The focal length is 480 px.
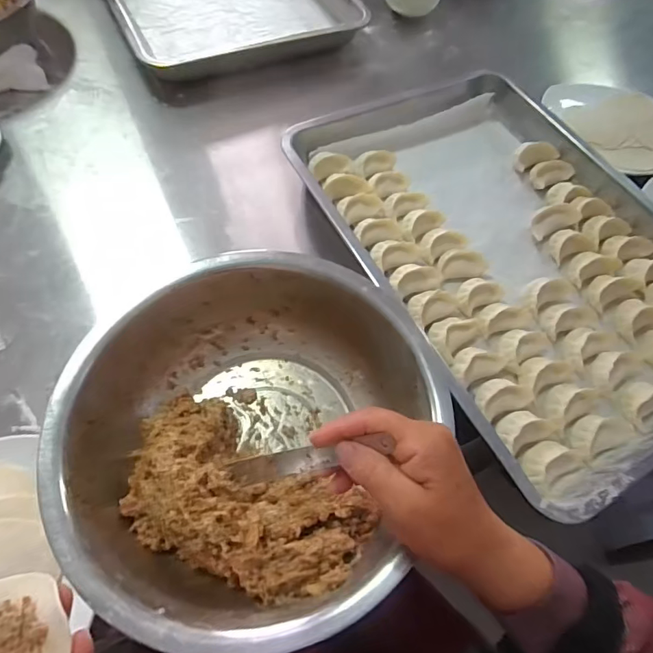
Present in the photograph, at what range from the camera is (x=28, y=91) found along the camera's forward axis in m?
0.632

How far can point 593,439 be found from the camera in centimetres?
41.5

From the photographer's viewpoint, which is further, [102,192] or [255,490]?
[102,192]

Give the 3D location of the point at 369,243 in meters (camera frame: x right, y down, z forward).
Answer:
(0.050, -0.094, 0.529)

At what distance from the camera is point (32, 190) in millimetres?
551

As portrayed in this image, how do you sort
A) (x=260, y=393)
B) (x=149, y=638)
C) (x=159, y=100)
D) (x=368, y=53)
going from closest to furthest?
(x=149, y=638)
(x=260, y=393)
(x=159, y=100)
(x=368, y=53)

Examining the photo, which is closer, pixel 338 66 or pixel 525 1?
pixel 338 66

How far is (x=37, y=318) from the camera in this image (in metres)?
0.479

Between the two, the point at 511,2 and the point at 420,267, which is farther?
the point at 511,2

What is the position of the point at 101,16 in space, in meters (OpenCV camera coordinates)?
(-0.353, -0.490, 0.744)

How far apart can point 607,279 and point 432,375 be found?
0.255 m

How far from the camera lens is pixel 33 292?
491 millimetres

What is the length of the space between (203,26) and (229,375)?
1.902 feet

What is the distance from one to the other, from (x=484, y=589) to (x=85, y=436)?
0.290 metres

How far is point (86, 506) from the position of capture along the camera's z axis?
1.127 feet

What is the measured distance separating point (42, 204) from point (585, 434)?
23.90 inches

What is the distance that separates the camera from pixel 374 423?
0.927ft

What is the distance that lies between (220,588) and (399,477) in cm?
17.9

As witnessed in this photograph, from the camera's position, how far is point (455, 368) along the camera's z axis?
45.0 cm

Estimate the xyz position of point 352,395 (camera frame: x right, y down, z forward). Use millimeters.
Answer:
(26, 62, 446)

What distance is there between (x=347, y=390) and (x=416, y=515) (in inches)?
7.59

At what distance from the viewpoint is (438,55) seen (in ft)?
2.381

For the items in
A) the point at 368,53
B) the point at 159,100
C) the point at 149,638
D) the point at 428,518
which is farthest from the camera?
the point at 368,53
